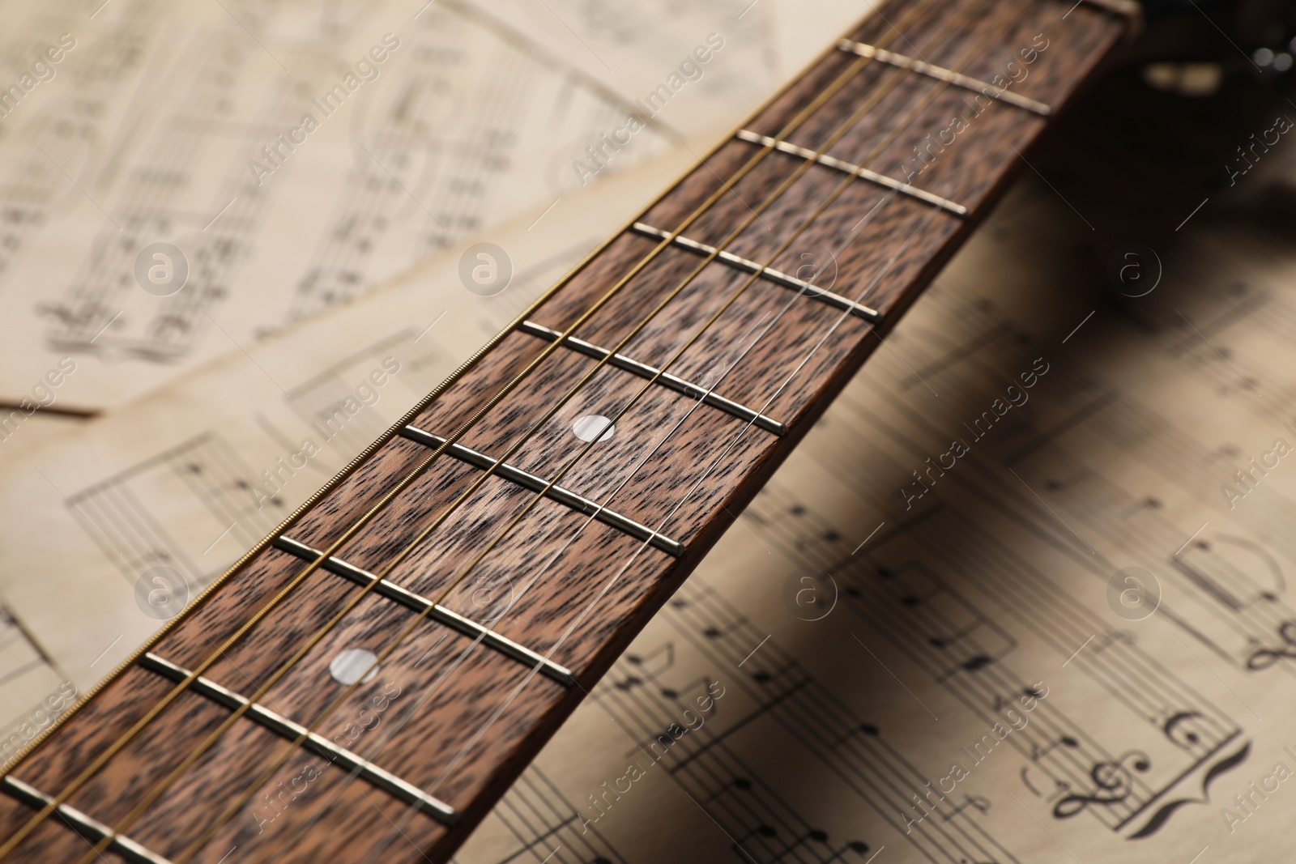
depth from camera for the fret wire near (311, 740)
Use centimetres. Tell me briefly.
18.9 centimetres, roughly.

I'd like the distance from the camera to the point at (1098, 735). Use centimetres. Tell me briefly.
The camera is 25.1 centimetres from the point at (1098, 735).

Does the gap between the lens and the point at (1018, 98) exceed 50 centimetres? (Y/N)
N.

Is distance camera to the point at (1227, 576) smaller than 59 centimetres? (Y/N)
Y.

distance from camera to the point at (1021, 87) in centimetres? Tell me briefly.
Depth: 27.6 centimetres.

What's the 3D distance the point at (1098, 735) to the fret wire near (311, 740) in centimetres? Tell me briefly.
About 14.5 centimetres, straight-line.

